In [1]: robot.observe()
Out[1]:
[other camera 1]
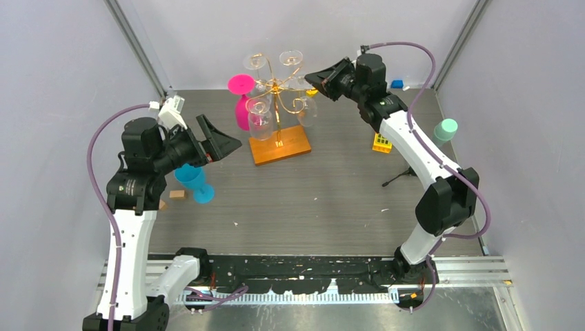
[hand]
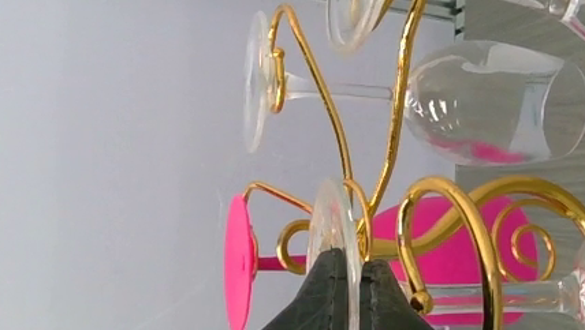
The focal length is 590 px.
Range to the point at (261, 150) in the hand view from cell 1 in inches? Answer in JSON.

{"answer_in": 31.0}

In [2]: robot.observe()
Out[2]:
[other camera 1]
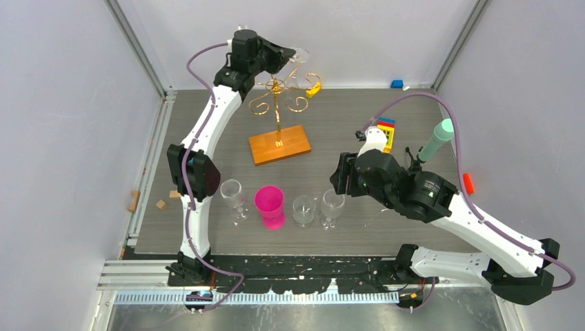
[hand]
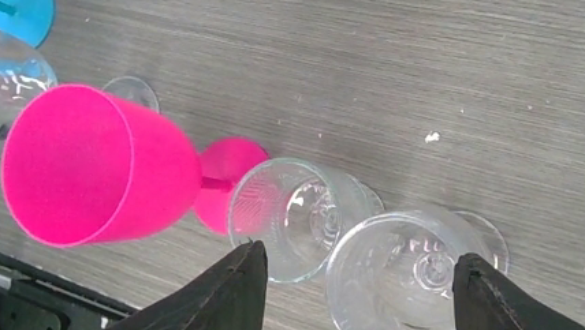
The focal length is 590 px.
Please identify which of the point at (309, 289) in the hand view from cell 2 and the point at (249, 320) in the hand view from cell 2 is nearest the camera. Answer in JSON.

{"answer": "point at (249, 320) in the hand view from cell 2"}

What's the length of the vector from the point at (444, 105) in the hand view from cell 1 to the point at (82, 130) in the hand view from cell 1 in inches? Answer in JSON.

{"answer_in": 21.1}

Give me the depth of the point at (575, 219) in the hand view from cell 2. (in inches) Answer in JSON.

{"answer_in": 14.1}

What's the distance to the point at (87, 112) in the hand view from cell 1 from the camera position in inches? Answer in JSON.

{"answer_in": 28.9}

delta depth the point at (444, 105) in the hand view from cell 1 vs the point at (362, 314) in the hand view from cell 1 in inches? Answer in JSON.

{"answer_in": 8.2}

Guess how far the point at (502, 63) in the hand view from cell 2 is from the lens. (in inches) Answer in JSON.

{"answer_in": 15.3}

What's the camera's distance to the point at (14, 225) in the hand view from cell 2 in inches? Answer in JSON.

{"answer_in": 21.7}

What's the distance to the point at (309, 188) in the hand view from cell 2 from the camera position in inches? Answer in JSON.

{"answer_in": 13.8}

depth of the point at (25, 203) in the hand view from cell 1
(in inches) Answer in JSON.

{"answer_in": 28.1}

